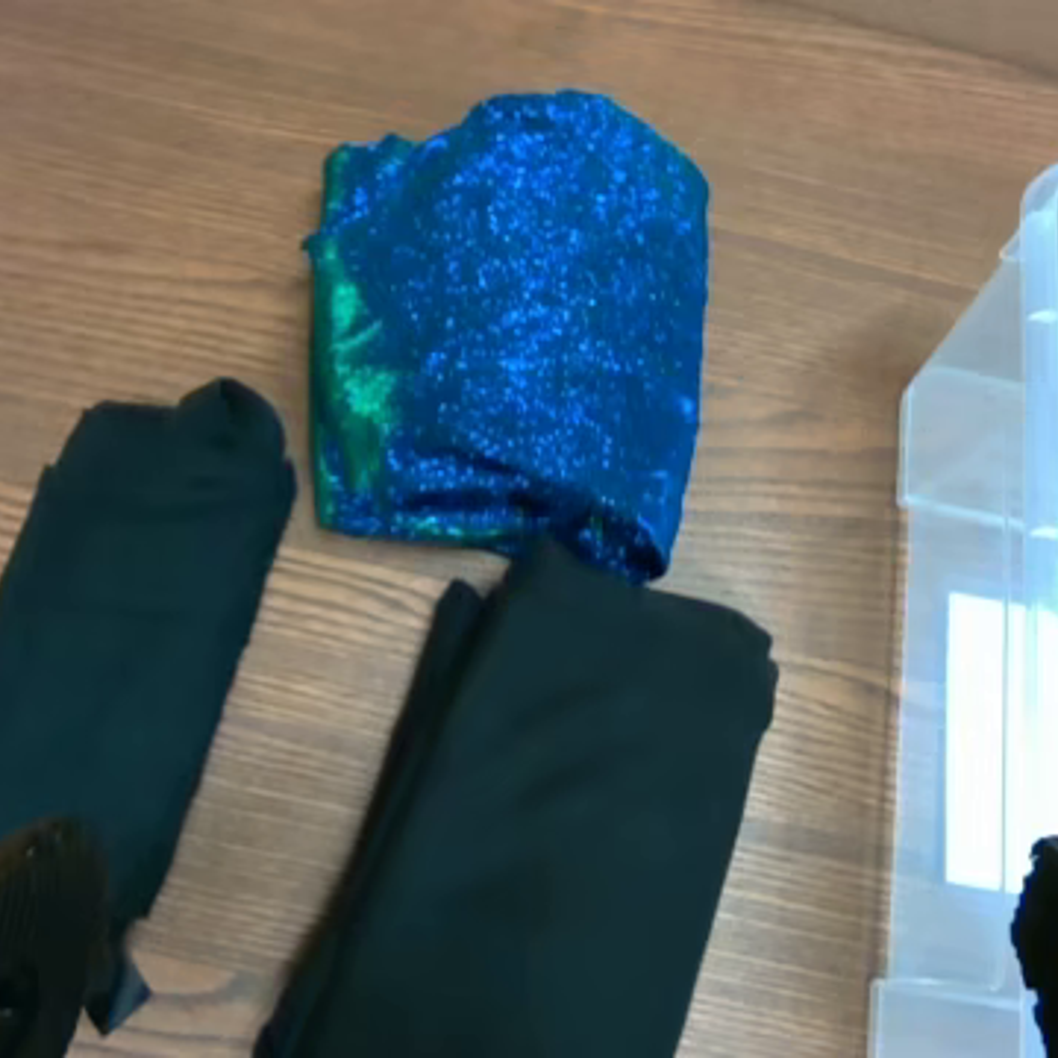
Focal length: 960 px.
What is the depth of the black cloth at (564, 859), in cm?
34.2
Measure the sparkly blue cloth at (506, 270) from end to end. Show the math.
Actual size ≈ 19.9 cm
Endpoints: (486, 545), (520, 94)
Size in the image = √((520 - 486)² + (545 - 94)²) = 452 px
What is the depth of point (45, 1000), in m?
0.086
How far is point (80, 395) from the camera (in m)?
0.409
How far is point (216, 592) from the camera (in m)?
0.365
